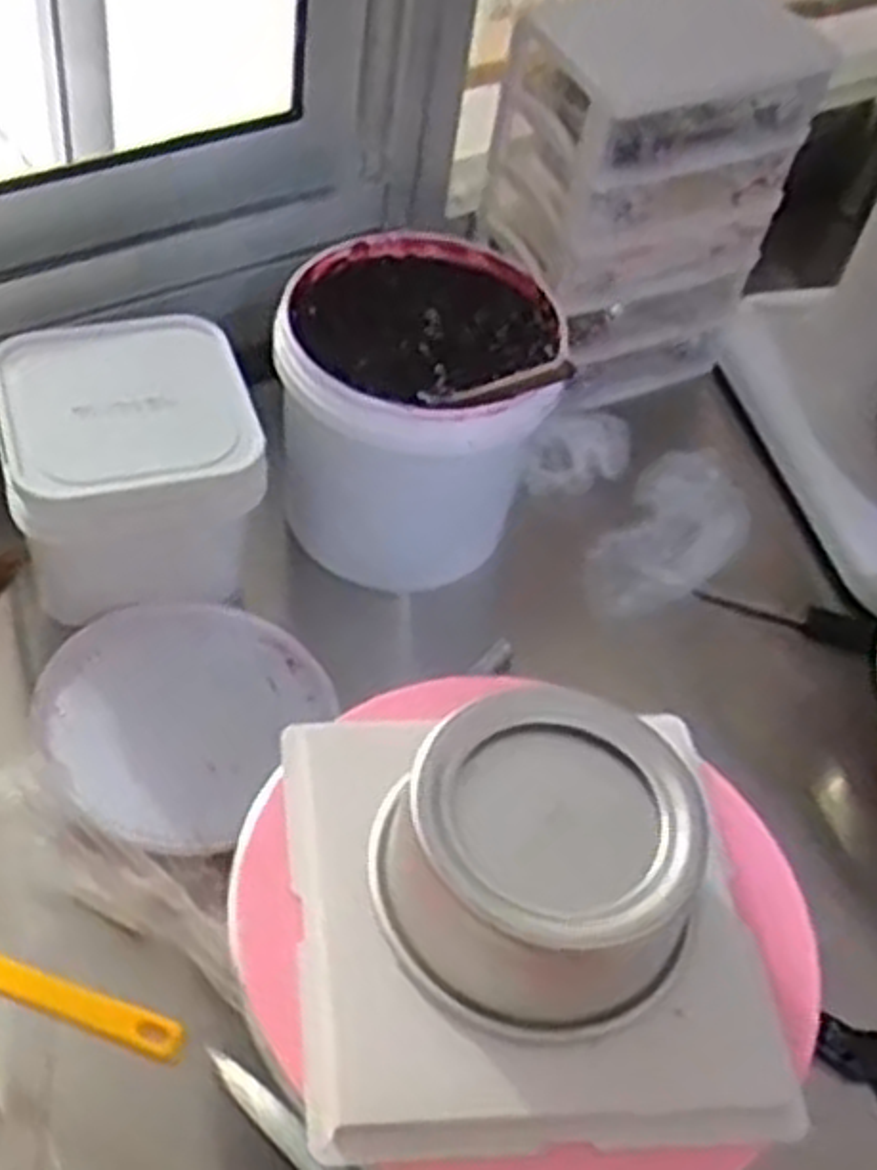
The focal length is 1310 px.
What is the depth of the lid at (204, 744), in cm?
86.2
